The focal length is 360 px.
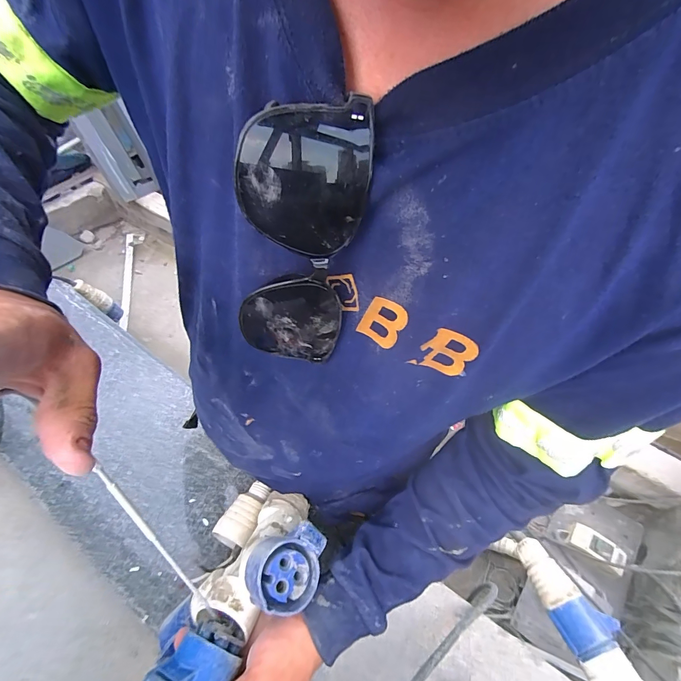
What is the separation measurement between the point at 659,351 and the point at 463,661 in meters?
0.419

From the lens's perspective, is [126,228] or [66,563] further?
[126,228]

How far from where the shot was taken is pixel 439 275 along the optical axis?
0.548ft

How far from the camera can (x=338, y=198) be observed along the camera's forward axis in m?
0.154

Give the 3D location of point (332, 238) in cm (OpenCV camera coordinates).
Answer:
(-0.4, -4.7, 16.5)

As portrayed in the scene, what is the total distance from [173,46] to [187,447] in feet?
1.469

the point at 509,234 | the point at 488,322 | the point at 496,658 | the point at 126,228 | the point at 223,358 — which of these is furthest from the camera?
the point at 126,228

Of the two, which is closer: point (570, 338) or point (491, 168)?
point (491, 168)

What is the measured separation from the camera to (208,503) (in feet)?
1.469

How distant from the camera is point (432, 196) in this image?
152 mm

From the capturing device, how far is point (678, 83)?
121 millimetres

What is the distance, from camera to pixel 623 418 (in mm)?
214

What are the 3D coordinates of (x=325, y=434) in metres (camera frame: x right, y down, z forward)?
(-0.012, 0.072, 0.273)

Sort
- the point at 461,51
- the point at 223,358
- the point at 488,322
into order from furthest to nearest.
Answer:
the point at 223,358, the point at 488,322, the point at 461,51

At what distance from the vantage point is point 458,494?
29.9 centimetres

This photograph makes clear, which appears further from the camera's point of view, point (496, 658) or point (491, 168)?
point (496, 658)

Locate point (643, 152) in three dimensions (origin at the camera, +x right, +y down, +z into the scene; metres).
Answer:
(0.111, -0.069, 0.130)

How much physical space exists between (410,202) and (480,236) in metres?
0.034

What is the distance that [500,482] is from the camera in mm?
289

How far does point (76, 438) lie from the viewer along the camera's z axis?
161 mm

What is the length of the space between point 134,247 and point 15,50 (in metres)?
1.802

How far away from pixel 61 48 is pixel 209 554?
0.469m

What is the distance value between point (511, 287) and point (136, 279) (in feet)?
6.139
